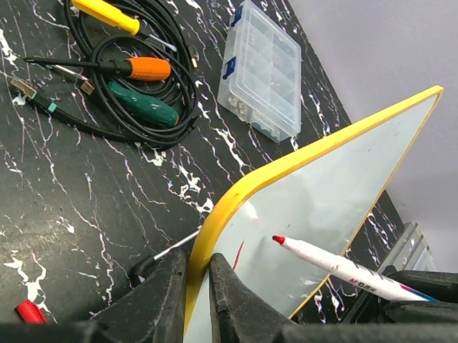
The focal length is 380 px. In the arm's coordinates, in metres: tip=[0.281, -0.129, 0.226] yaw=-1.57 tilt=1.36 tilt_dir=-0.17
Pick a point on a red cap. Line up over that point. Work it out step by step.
Red cap: at (26, 309)
Spot straight below the gripper: (196, 256)
Error right in the picture ≈ -0.008 m
Error up in the picture ≈ 0.005 m (as if seen from straight overhead; perspective puts the point's pixel below the landing spot)
Picture right, in the arm's axes = (cos(yaw), sin(yaw)) = (cos(-1.57), sin(-1.57)) = (0.001, -1.000)
Picture up, in the arm's axes = (-sin(yaw), cos(yaw)) = (1.000, 0.001)
Move = error right · picture right + error up · picture up = -0.008 · (0.001, -1.000) + 0.005 · (1.000, 0.001) = (0.005, 0.008) m
New position = tip + move = (0.281, -0.129) + (0.005, 0.008) = (0.286, -0.121) m
Length of the move = √(0.005² + 0.008²) = 0.009 m
Lined up to begin with (within 0.02 m)? 0.009 < 0.02, so yes
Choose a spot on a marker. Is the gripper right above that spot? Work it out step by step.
Marker: at (343, 268)
Spot straight below the gripper: (196, 256)
Error right in the picture ≈ 0.073 m
Error up in the picture ≈ 0.003 m
Picture right, in the arm's axes = (cos(yaw), sin(yaw)) = (cos(-1.57), sin(-1.57)) = (0.001, -1.000)
Picture up, in the arm's axes = (-sin(yaw), cos(yaw)) = (1.000, 0.001)
Move = error right · picture right + error up · picture up = 0.073 · (0.001, -1.000) + 0.003 · (1.000, 0.001) = (0.003, -0.073) m
New position = tip + move = (0.281, -0.129) + (0.003, -0.073) = (0.284, -0.202) m
Length of the move = √(0.003² + (-0.073)²) = 0.073 m
Lined up (within 0.02 m)? 0.073 ≥ 0.02, so no
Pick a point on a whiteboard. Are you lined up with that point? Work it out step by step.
Whiteboard: at (307, 197)
Spot straight below the gripper: (196, 256)
Error right in the picture ≈ 0.065 m
Error up in the picture ≈ 0.043 m
Picture right, in the arm's axes = (cos(yaw), sin(yaw)) = (cos(-1.57), sin(-1.57)) = (0.001, -1.000)
Picture up, in the arm's axes = (-sin(yaw), cos(yaw)) = (1.000, 0.001)
Move = error right · picture right + error up · picture up = 0.065 · (0.001, -1.000) + 0.043 · (1.000, 0.001) = (0.043, -0.065) m
New position = tip + move = (0.281, -0.129) + (0.043, -0.065) = (0.324, -0.194) m
Length of the move = √(0.043² + (-0.065)²) = 0.078 m
Lined up (within 0.02 m)? 0.078 ≥ 0.02, so no
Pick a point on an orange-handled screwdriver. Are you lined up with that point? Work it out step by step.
Orange-handled screwdriver: at (146, 68)
Spot straight below the gripper: (196, 256)
Error right in the picture ≈ 0.064 m (as if seen from straight overhead; perspective puts the point's pixel left of the landing spot)
Error up in the picture ≈ 0.280 m
Picture right, in the arm's axes = (cos(yaw), sin(yaw)) = (cos(-1.57), sin(-1.57)) = (0.001, -1.000)
Picture up, in the arm's axes = (-sin(yaw), cos(yaw)) = (1.000, 0.001)
Move = error right · picture right + error up · picture up = 0.064 · (0.001, -1.000) + 0.280 · (1.000, 0.001) = (0.280, -0.064) m
New position = tip + move = (0.281, -0.129) + (0.280, -0.064) = (0.561, -0.193) m
Length of the move = √(0.280² + (-0.064)²) = 0.287 m
Lined up (within 0.02 m)? 0.287 ≥ 0.02, so no
